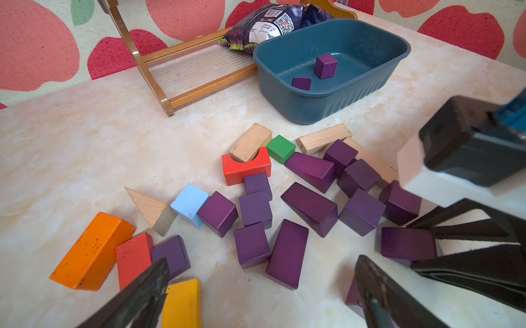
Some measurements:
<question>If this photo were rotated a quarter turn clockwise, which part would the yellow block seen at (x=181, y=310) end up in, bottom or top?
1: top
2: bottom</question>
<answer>1: top</answer>
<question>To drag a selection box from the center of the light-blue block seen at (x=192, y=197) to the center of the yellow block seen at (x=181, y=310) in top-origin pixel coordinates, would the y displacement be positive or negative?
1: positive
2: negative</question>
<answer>1: positive</answer>
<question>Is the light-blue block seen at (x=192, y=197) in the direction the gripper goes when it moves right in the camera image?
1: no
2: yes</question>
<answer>1: no</answer>
